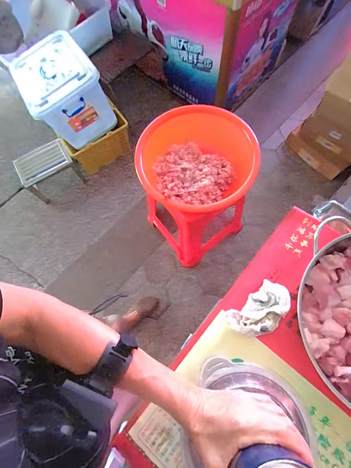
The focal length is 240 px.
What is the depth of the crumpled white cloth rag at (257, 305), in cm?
46.1
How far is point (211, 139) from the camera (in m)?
0.767
